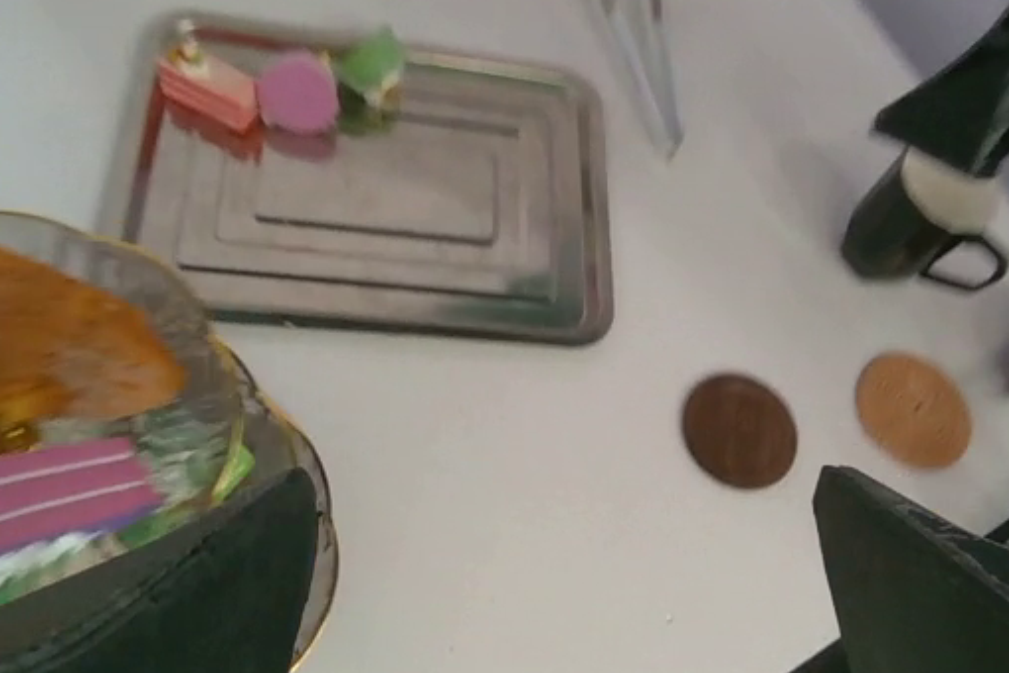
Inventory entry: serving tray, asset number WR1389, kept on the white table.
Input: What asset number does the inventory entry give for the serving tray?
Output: WR1389
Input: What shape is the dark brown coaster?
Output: Round
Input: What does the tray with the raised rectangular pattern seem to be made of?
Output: Shiny metal
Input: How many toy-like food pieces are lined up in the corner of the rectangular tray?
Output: Three
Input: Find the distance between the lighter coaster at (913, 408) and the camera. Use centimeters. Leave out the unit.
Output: 67.5
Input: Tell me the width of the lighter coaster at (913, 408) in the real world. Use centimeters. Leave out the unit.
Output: 10.3
